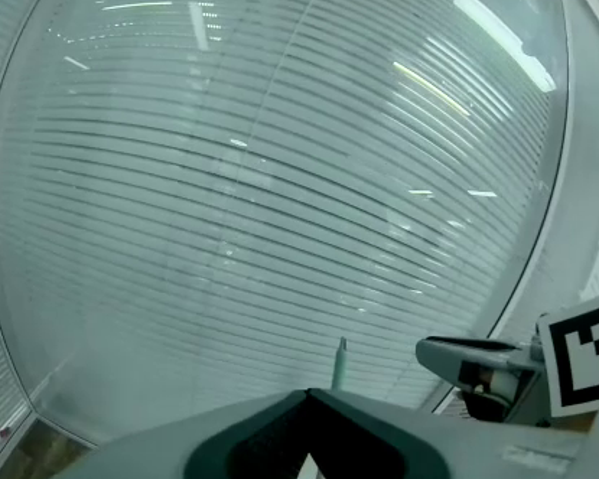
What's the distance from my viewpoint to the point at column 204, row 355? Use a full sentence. Along the camera's viewing axis, the point at column 204, row 355 is 36.0 cm out.
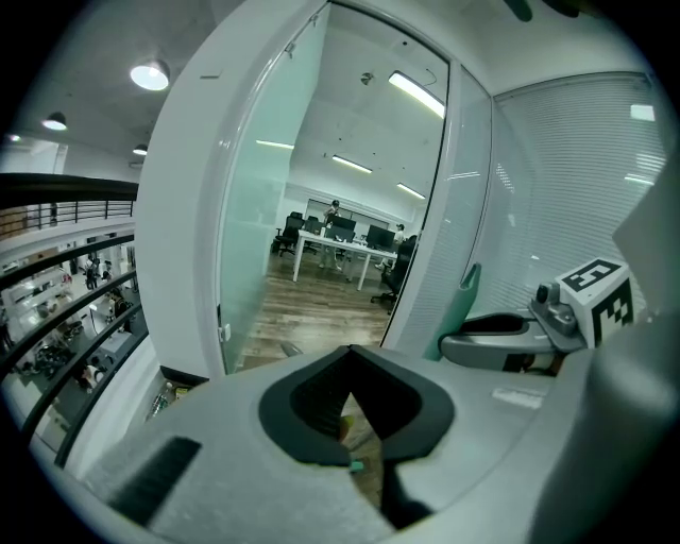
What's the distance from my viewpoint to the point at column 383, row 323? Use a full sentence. Along the camera's viewing axis, the point at column 383, row 323 is 197.0 cm out.
